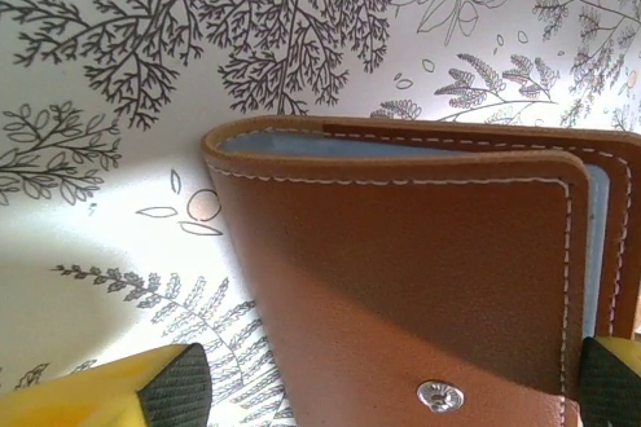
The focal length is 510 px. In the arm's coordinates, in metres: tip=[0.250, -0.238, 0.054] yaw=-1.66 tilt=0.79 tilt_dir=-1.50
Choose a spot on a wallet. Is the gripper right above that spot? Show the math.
Wallet: pixel (433, 267)
Going straight down, the gripper lands at: (367, 346)
Error right in the picture ≈ 0.004 m
Error up in the picture ≈ 0.021 m
Picture right, in the arm's axes = (cos(yaw), sin(yaw)) = (cos(-1.66), sin(-1.66)) = (-0.089, -0.996)
Picture up, in the arm's axes = (-sin(yaw), cos(yaw)) = (0.996, -0.089)
Move = error right · picture right + error up · picture up = 0.004 · (-0.089, -0.996) + 0.021 · (0.996, -0.089) = (0.021, -0.006) m
Goal = tip + move = (0.250, -0.238) + (0.021, -0.006) = (0.271, -0.244) m
Distance to move = √(0.021² + (-0.006)²) = 0.022 m
Lined up (within 0.02 m)? 0.022 ≥ 0.02, so no
